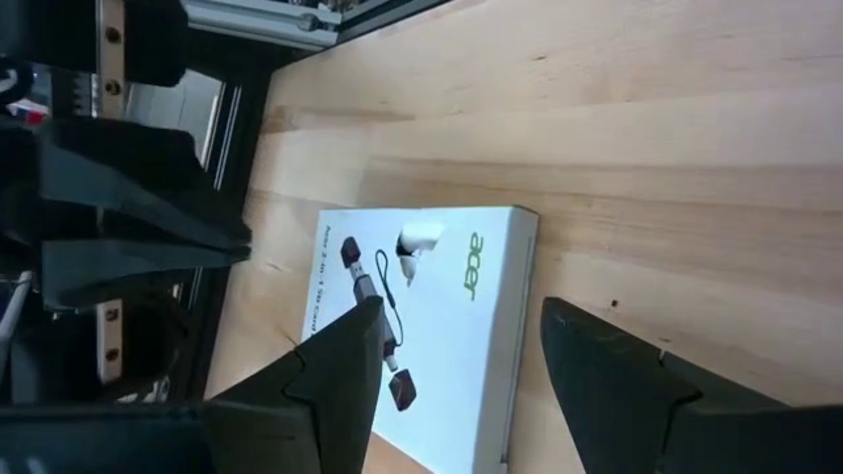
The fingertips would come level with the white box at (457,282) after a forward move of 1.2 inches.
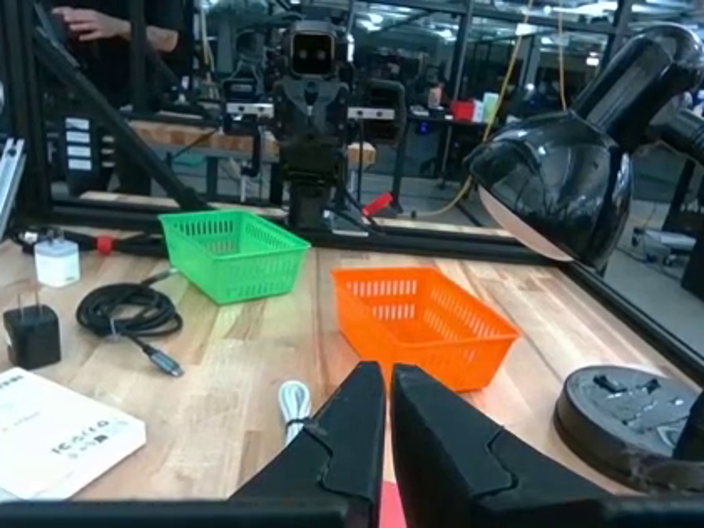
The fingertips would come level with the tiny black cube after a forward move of 10.6 inches.
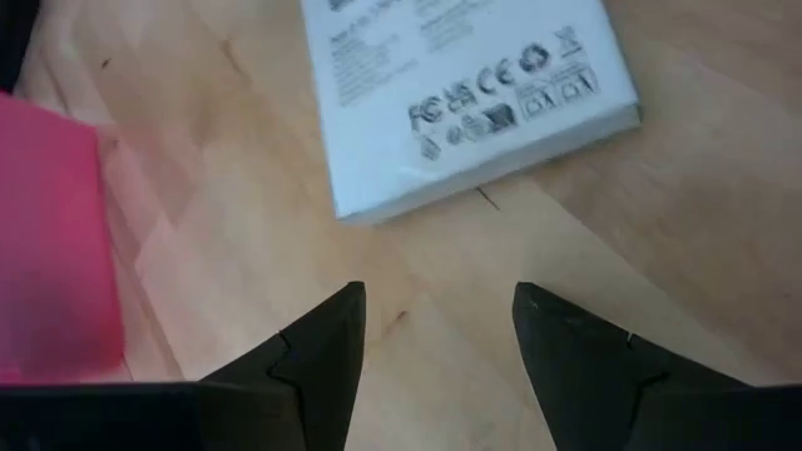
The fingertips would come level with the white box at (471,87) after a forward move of 0.4 inches.
